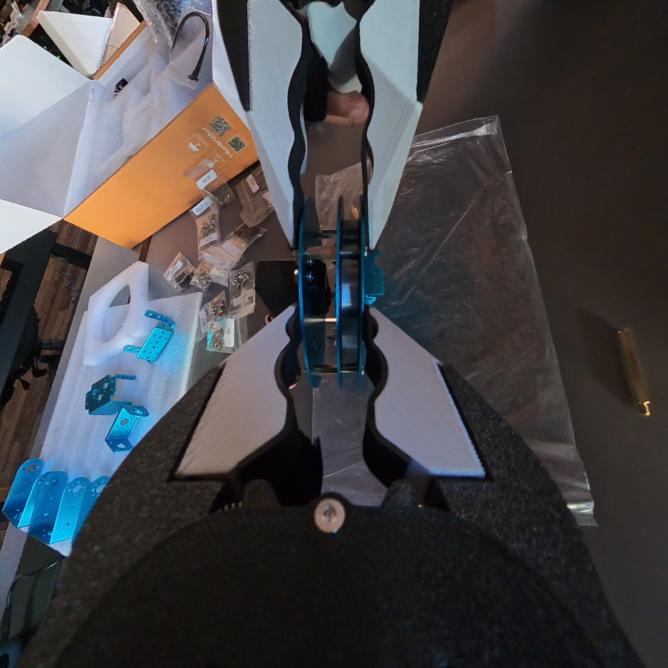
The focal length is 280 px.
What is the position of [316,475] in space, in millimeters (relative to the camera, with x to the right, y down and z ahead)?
(-14, 113, 223)

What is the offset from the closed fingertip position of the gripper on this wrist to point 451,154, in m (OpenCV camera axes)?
(0.103, -0.142, 0.092)

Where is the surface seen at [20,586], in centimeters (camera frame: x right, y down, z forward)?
(-39.2, 31.6, 35.0)

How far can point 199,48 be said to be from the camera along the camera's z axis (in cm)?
37.6

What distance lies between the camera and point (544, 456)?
167 millimetres

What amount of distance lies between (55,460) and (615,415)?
0.601 meters

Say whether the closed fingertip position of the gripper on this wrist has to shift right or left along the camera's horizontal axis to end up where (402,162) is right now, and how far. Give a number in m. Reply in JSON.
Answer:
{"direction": "right", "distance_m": 0.032}

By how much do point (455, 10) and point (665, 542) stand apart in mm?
458

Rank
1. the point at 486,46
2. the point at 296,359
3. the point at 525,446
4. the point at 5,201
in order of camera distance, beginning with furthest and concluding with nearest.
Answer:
the point at 5,201 → the point at 486,46 → the point at 296,359 → the point at 525,446

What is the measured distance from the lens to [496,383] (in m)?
0.187

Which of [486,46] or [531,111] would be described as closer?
[531,111]

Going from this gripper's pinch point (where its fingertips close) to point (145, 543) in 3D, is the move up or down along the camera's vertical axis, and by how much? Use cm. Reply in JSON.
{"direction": "down", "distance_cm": 5.3}

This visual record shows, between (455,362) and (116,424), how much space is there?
0.361 m

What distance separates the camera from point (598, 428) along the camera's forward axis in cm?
16.0

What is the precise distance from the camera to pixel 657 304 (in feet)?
0.534

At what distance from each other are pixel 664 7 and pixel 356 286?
1.035ft

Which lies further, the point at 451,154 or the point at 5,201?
the point at 5,201

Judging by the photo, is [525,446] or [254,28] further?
[254,28]

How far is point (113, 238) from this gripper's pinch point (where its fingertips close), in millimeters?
451

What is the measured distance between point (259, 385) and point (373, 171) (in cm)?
11.1

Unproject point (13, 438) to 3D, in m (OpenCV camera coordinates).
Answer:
(-2.351, 0.770, 2.058)

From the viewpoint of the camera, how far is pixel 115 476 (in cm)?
6.1

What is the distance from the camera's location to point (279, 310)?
6.73 inches

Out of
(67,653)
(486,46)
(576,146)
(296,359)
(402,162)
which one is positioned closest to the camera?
(67,653)

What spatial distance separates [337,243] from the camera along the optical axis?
0.132 metres

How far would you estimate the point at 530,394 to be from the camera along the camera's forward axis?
0.584 ft

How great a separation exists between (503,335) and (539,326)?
0.021 metres
